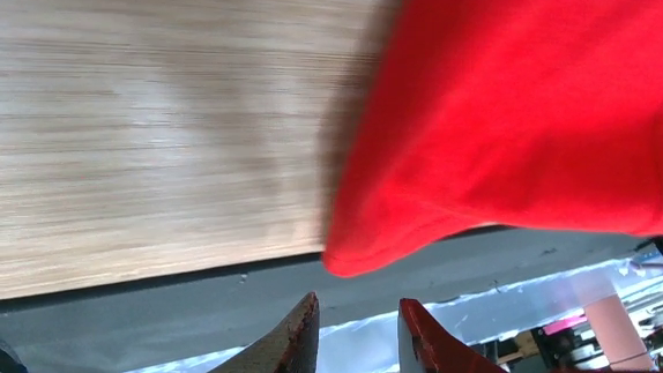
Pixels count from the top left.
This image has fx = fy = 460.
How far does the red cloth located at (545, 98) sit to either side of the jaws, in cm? I'd say 4.9 centimeters right.
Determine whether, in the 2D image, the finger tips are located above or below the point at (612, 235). In the 2D image, the finger tips are below the point at (612, 235).
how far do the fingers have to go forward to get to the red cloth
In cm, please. 2.2 centimeters.
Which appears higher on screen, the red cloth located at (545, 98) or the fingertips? In the image, the red cloth located at (545, 98) appears higher than the fingertips.
